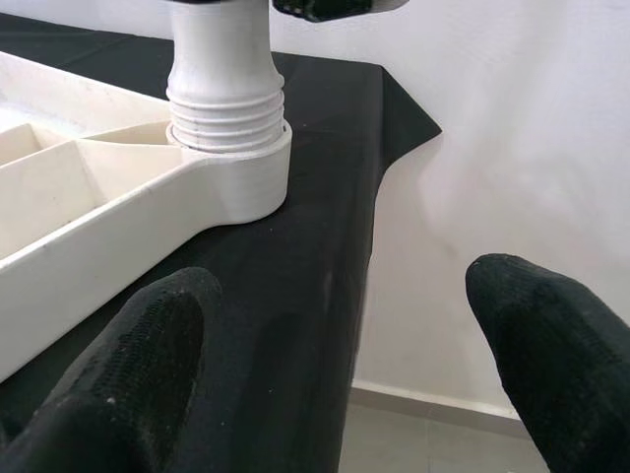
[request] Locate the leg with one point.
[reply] (224, 109)
